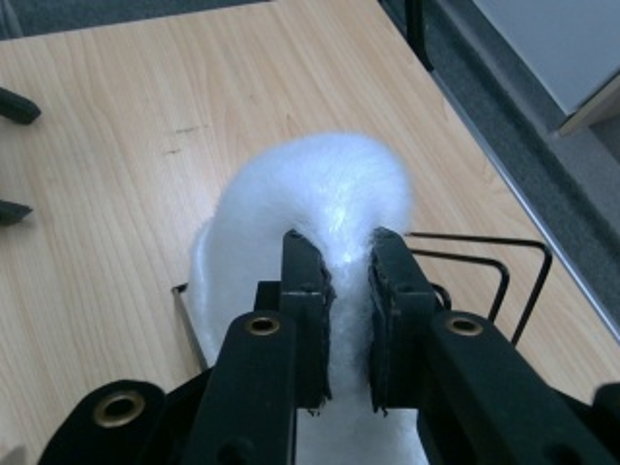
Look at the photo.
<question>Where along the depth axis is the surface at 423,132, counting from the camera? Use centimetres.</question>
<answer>The depth is 43.7 cm.</answer>
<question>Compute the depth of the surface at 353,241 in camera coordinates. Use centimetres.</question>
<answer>Maybe 10.2 cm.</answer>
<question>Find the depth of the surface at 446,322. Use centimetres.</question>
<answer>About 7.2 cm.</answer>
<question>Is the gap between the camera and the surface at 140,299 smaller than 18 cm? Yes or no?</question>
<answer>no</answer>
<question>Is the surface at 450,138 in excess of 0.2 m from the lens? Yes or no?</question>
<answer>yes</answer>
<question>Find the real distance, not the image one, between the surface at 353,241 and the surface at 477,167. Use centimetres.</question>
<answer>roughly 37.2 cm</answer>
